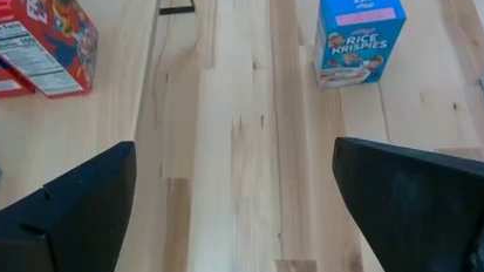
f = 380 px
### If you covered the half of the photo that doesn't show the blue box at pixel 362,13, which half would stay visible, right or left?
right

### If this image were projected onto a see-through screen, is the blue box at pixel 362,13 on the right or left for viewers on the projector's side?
right

